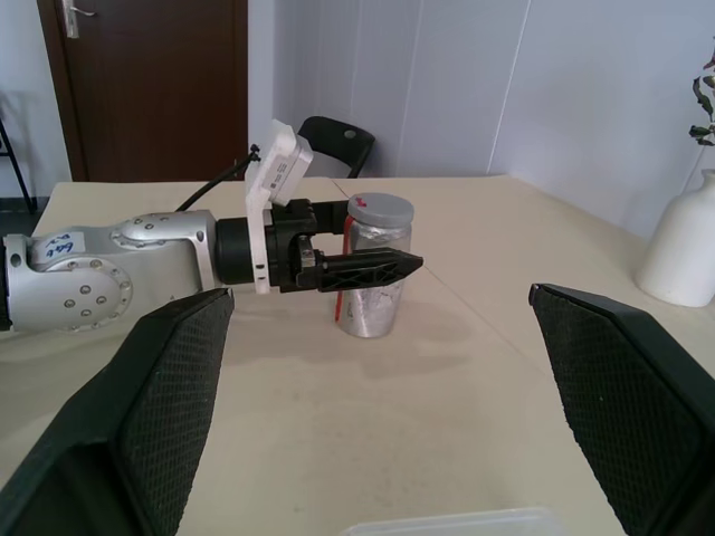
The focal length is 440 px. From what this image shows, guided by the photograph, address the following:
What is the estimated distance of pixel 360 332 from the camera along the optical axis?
1.159 feet

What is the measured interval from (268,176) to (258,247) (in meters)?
0.04

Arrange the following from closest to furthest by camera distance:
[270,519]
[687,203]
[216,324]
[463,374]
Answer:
[216,324] < [270,519] < [463,374] < [687,203]

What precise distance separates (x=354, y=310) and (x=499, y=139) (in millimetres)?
703

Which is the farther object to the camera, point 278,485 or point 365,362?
point 365,362

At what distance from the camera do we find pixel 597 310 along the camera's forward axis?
0.08 m

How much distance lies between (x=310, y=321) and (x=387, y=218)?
0.388ft

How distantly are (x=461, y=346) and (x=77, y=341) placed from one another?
0.961ft

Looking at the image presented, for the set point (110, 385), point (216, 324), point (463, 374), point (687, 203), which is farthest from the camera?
point (687, 203)

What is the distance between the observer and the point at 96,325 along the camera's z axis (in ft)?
0.88

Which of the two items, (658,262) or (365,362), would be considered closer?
(365,362)

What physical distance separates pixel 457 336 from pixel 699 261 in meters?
0.30

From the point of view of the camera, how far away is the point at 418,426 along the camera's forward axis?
28.3cm

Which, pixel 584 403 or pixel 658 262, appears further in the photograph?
pixel 658 262

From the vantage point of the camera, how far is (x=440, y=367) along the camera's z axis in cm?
33.6

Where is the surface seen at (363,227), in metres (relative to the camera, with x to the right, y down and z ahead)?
(0.011, -0.025, 0.312)

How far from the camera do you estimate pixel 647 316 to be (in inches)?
2.93

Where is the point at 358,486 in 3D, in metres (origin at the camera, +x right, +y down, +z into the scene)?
(0.005, 0.124, 0.242)

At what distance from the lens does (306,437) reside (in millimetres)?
267

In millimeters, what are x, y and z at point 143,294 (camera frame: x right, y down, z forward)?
(-125, 19, 268)

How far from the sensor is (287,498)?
0.23 metres

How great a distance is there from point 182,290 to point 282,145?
0.11 metres

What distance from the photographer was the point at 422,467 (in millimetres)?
255
